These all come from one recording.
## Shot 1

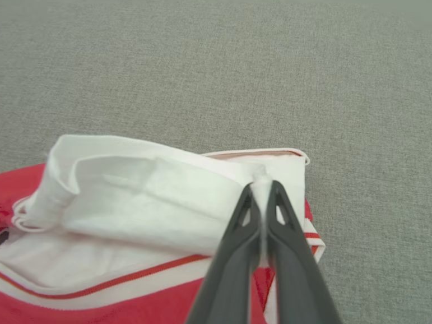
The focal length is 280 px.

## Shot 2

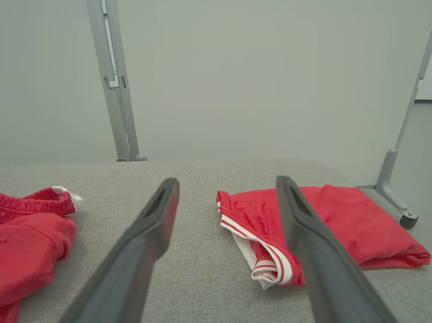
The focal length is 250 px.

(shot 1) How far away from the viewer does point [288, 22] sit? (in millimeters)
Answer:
298 millimeters, roughly.
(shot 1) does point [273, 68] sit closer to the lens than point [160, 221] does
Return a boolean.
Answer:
false
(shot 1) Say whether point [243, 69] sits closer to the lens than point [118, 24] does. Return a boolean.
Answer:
true
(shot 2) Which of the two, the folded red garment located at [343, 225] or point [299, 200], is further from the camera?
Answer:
The folded red garment located at [343, 225], I'd say.
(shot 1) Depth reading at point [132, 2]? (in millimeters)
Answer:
Somewhere near 340 millimeters.
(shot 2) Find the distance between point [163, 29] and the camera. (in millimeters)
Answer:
I'd say 708 millimeters.
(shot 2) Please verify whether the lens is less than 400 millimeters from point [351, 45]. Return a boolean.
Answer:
false
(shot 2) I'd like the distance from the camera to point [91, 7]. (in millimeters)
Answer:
Roughly 666 millimeters.
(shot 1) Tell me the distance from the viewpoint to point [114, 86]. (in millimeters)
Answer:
About 252 millimeters from the camera.
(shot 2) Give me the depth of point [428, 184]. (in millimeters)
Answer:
That's 1180 millimeters.
